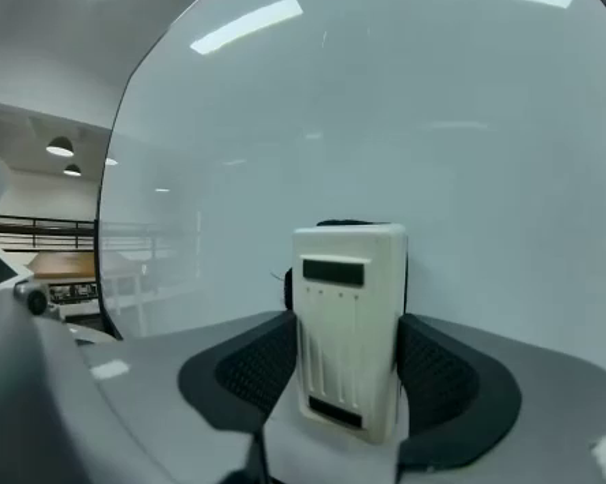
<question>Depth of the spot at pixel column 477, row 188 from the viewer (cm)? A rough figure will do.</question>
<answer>8</answer>
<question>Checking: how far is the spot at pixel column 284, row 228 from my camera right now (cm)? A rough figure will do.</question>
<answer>15</answer>
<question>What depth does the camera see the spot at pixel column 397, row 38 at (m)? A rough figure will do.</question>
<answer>0.09</answer>
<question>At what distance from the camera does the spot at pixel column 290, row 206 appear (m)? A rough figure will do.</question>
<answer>0.15</answer>
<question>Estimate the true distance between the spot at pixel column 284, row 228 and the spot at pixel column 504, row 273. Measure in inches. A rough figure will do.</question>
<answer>6</answer>
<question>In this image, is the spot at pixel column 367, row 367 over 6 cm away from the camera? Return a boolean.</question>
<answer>True</answer>
